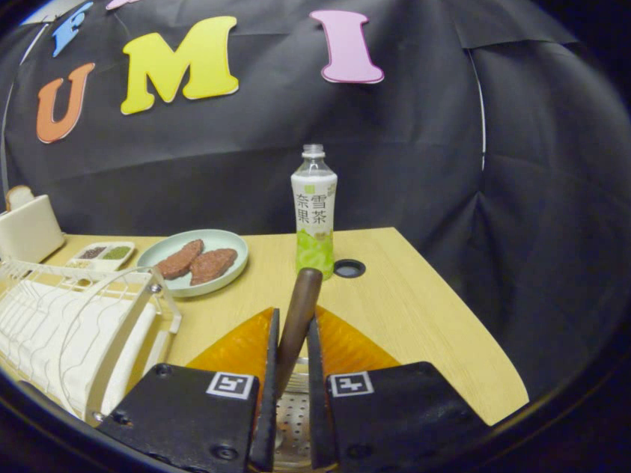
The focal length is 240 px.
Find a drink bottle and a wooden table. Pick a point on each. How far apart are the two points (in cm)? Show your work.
Drink bottle: pixel (314, 212), depth ≈ 29.0 cm
Wooden table: pixel (407, 306), depth ≈ 27.0 cm
Gap in the image plane ≈ 18.8 cm
Depth gap = 29.0 - 27.0 = 2.0 cm
Total distance = √(gap in the image plane² + depth gap²) = √(18.8² + 2.0²) = 18.9 cm
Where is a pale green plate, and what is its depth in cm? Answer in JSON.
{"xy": [161, 252], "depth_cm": 41.6}
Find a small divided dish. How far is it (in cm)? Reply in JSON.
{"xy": [103, 254], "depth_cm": 40.3}
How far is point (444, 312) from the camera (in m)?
0.244
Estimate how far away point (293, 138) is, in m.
0.529
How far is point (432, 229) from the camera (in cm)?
61.9
